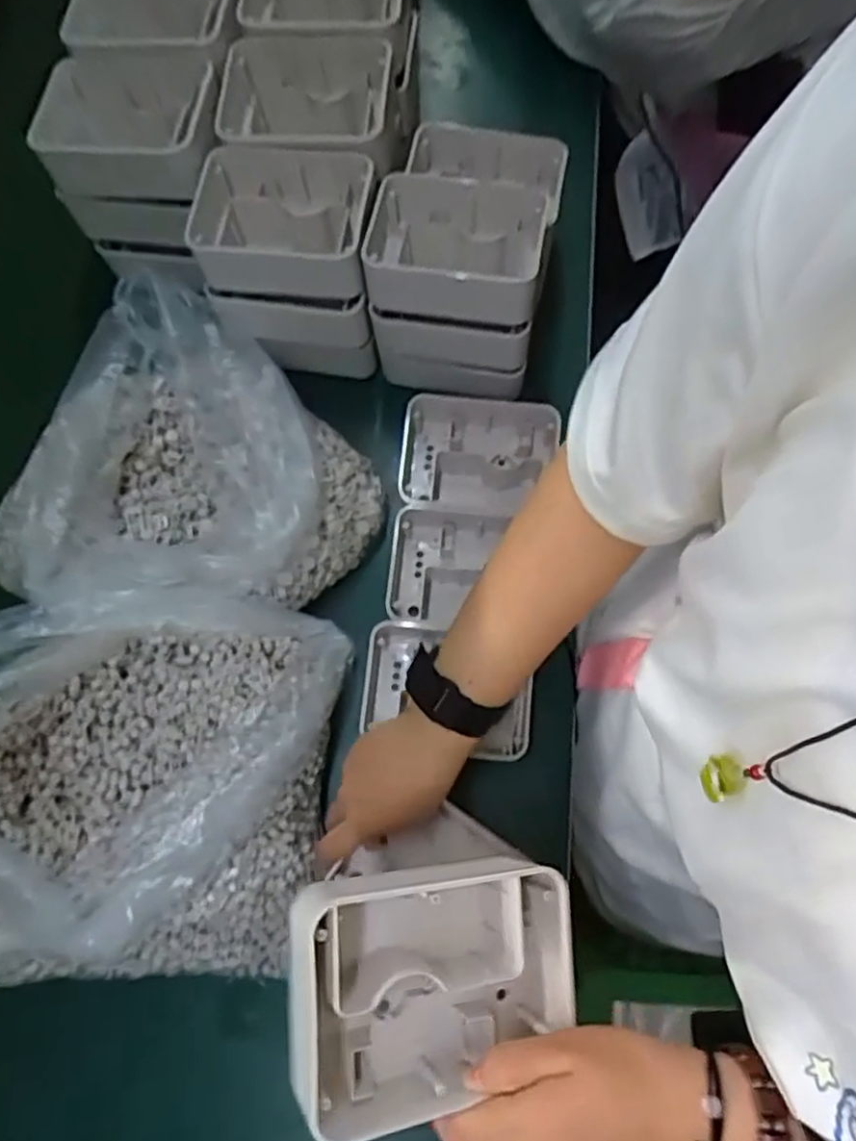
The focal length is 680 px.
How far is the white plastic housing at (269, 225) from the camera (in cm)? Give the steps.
Edges: (188, 221), (367, 221)
Physical size ≈ 13.6 cm
Size in the image = 367 - 188 = 179 px
Depth = focal length × physical size / size in the image = 680 × 13.6 / 179 = 51.7 cm
